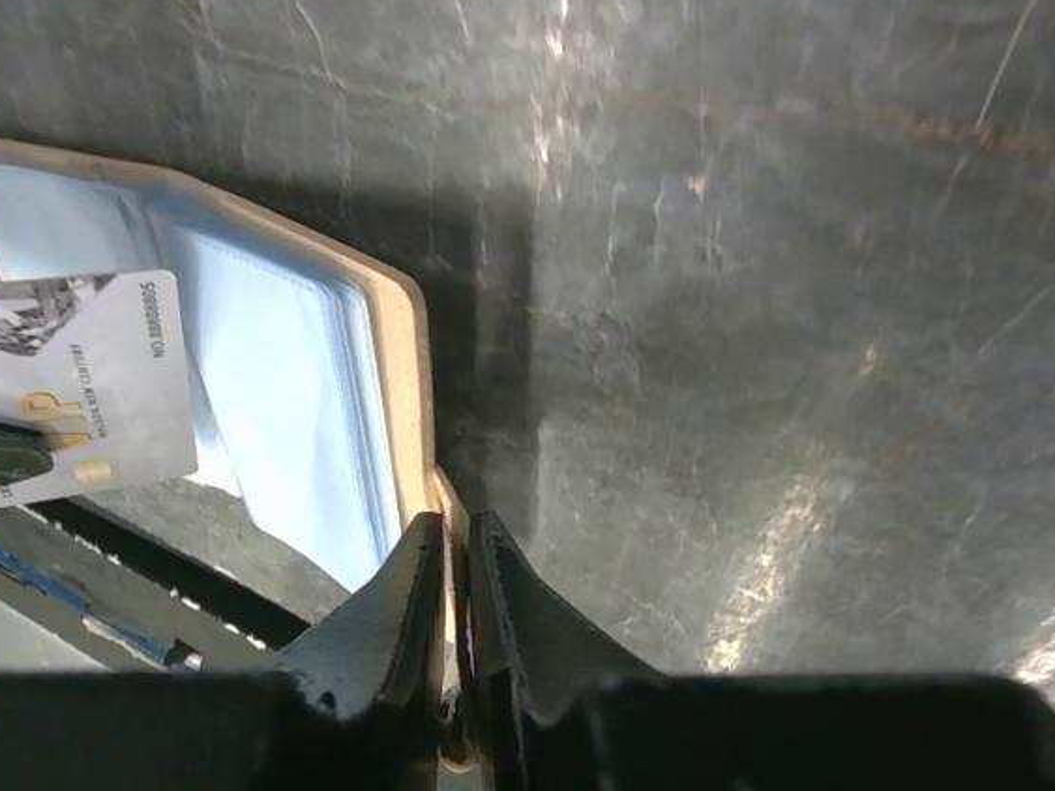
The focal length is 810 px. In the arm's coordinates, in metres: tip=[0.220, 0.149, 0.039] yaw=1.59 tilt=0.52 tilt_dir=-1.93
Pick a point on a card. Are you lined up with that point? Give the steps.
Card: at (51, 355)
Where the gripper would land: (536, 422)
Offset right in the picture ≈ -0.094 m
Offset up in the picture ≈ 0.013 m
Picture right, in the arm's axes = (cos(yaw), sin(yaw)) = (cos(1.59), sin(1.59)) = (-0.019, 1.000)
Picture up, in the arm's axes = (-sin(yaw), cos(yaw)) = (-1.000, -0.019)
Move = offset right * picture right + offset up * picture up = -0.094 * (-0.019, 1.000) + 0.013 * (-1.000, -0.019) = (-0.011, -0.094) m
New position = tip + move = (0.220, 0.149) + (-0.011, -0.094) = (0.209, 0.055) m
Length of the move = sqrt((-0.011)^2 + (-0.094)^2) = 0.095 m
Lined up (within 0.02 m)? 0.095 >= 0.02, so no
